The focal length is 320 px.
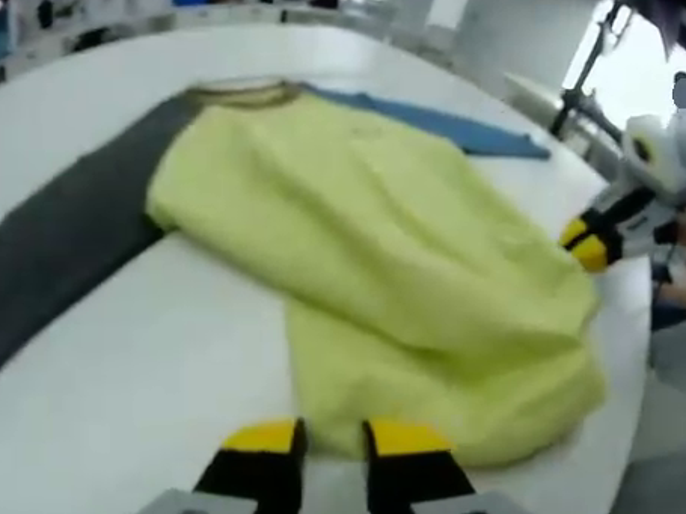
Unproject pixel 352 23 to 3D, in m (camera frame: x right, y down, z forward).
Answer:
(0.093, -1.927, 2.124)

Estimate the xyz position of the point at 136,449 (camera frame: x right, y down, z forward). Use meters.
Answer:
(-0.080, 0.073, 0.088)

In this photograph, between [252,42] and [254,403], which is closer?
[254,403]

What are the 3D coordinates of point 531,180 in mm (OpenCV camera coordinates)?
(250, -107, 367)

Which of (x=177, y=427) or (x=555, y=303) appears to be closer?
(x=177, y=427)

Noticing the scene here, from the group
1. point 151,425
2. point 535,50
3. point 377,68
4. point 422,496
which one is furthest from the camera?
point 535,50

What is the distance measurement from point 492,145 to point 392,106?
148 mm

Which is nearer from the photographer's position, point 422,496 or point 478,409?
point 422,496

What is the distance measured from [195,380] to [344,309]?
0.07 meters

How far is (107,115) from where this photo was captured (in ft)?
0.82

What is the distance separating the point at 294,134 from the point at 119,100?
238 mm

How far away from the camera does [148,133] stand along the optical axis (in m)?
0.23

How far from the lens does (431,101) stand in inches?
18.70

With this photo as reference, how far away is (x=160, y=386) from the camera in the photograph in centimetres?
10.9

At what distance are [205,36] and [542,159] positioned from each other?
0.76 metres

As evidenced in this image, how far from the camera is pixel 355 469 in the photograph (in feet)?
0.35

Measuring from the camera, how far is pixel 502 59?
3.56 meters

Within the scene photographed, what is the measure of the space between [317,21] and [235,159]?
8.703ft

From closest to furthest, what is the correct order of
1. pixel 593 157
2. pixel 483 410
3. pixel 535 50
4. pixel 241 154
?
pixel 483 410 < pixel 241 154 < pixel 593 157 < pixel 535 50

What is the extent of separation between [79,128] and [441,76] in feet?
2.51

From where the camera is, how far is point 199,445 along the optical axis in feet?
0.32

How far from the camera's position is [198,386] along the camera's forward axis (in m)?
0.11

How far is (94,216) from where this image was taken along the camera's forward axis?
155mm
